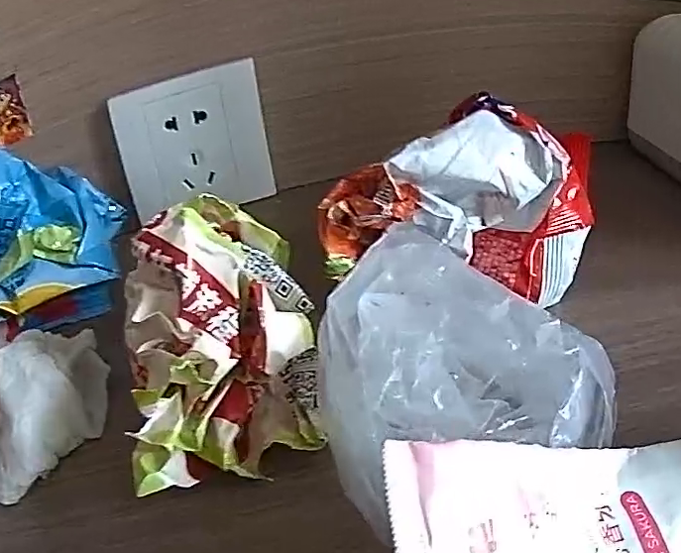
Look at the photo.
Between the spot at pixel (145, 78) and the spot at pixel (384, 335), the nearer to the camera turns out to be the spot at pixel (384, 335).
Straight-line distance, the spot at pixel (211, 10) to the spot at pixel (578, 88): 0.222 m.
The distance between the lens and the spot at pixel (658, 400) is 0.169 m.
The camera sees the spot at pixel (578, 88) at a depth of 0.348 m.
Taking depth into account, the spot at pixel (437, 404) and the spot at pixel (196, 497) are 0.084 m apart.
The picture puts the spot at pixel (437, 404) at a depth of 0.143 m.
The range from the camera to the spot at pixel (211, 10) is 0.313 m.
